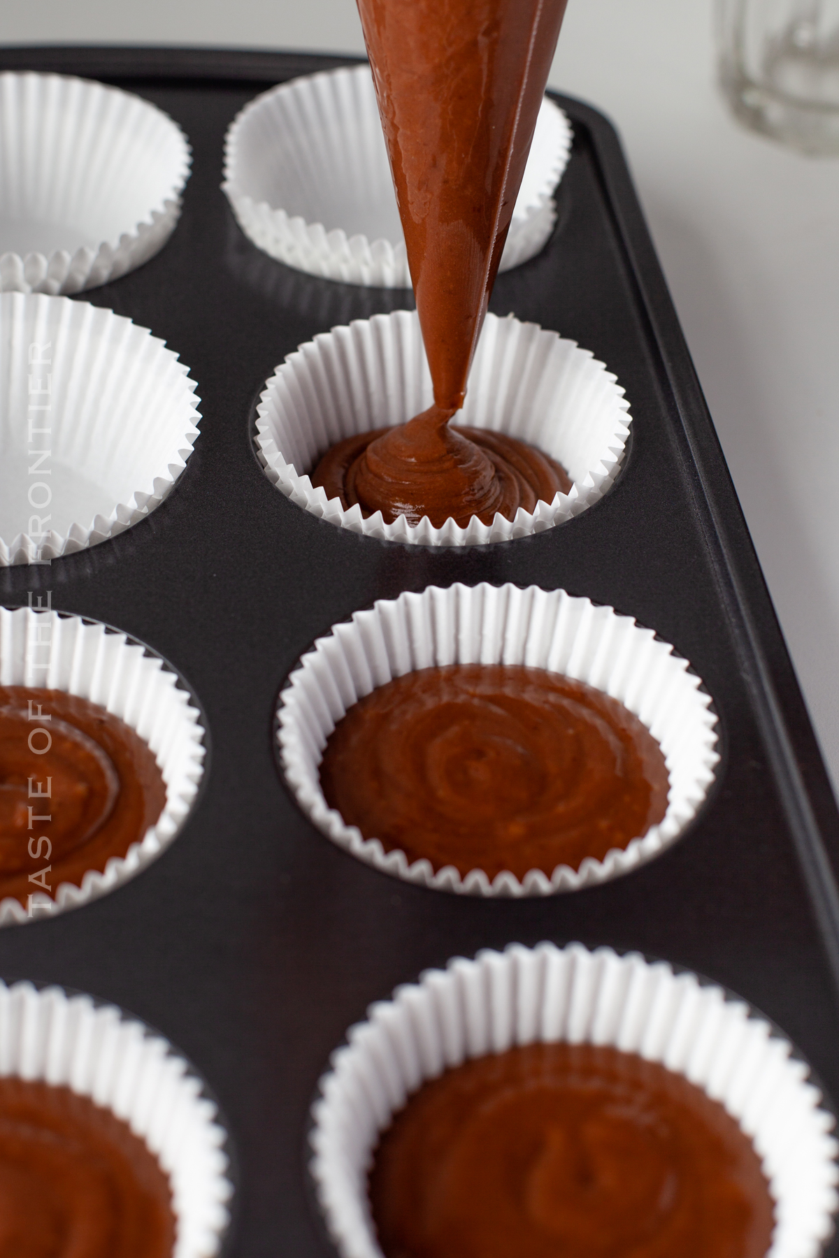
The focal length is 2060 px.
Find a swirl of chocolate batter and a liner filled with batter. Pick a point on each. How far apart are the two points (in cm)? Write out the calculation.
Swirl of chocolate batter: pixel (494, 770), depth ≈ 32.8 cm
Liner filled with batter: pixel (497, 740), depth ≈ 33.3 cm
Difference in the image plane ≈ 0.5 cm
Depth difference = 33.3 - 32.8 = 0.5 cm
Total distance = √(difference in the image plane² + depth difference²) = √(0.5² + 0.5²) = 0.7 cm
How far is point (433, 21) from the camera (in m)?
0.31
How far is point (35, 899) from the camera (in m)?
0.31
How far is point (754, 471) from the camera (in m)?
0.43
